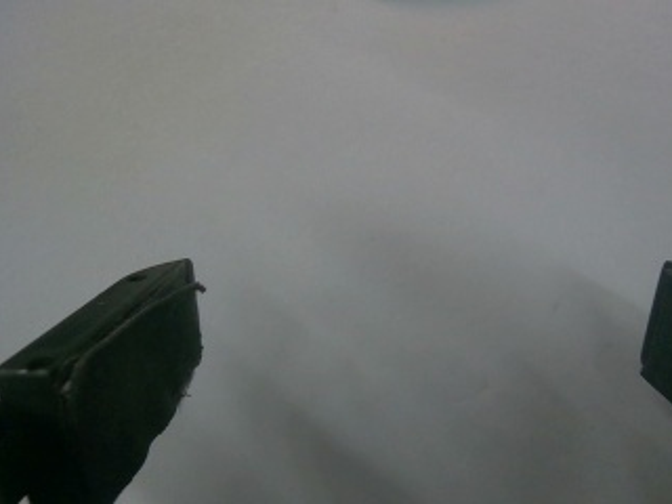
Looking through the camera, the spot at pixel (460, 379) is about 4.6 inches away.
The spot at pixel (118, 213) and the spot at pixel (13, 305) sit about 1.7 inches from each other.
In camera coordinates, the spot at pixel (339, 187) has a depth of 6.2 inches.
Going straight from the spot at pixel (80, 143) to the spot at pixel (460, 227) covers 6.0 inches.
Along the optical axis, the spot at pixel (118, 213) is offset behind the spot at pixel (460, 227) by 0.9 inches.
